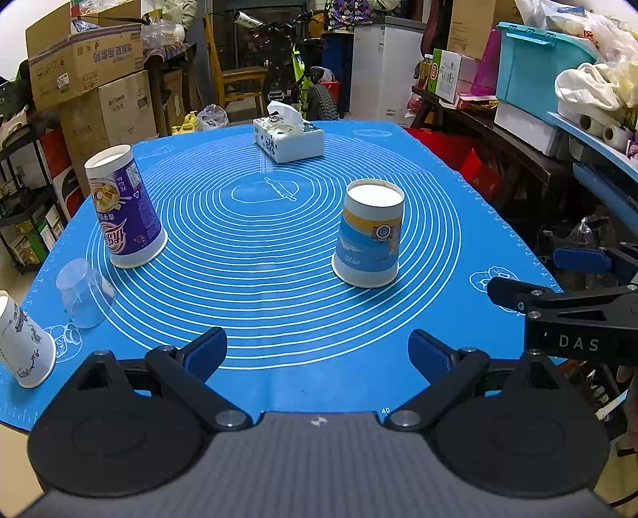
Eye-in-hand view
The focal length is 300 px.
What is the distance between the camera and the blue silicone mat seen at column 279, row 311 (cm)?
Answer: roughly 25.6 centimetres
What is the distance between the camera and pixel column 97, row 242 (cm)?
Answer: roughly 31.9 centimetres
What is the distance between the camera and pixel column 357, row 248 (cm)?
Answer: roughly 25.8 centimetres
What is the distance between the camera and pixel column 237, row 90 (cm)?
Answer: roughly 214.2 centimetres
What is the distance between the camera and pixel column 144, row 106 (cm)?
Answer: roughly 99.8 centimetres
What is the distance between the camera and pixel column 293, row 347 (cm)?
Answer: roughly 23.0 centimetres
